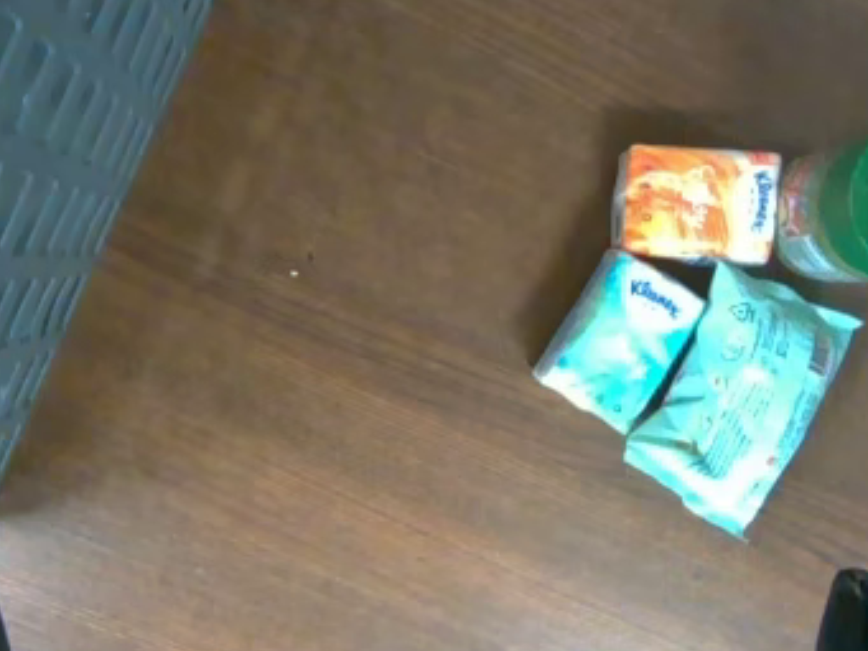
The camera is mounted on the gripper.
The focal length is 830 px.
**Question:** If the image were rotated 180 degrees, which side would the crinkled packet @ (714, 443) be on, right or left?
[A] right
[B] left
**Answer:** B

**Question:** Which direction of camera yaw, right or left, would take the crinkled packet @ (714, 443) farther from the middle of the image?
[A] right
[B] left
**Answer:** B

